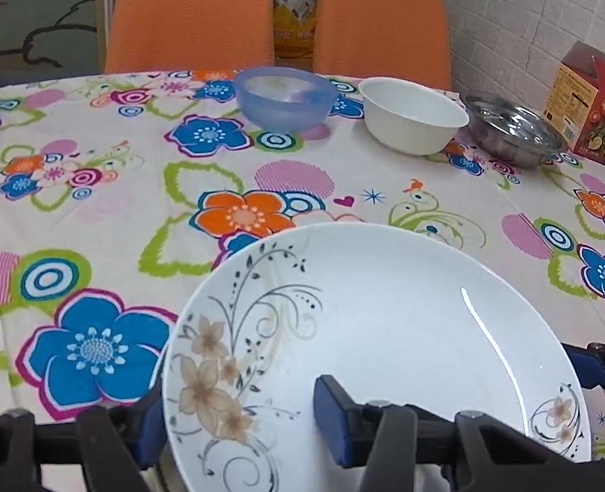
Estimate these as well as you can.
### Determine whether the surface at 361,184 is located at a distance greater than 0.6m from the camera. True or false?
False

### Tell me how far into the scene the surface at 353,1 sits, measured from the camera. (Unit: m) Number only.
0.90

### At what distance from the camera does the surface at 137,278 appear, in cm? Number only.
24

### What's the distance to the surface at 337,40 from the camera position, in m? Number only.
0.92

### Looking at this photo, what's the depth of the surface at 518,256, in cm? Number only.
32

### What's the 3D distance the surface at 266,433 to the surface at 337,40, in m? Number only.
0.96

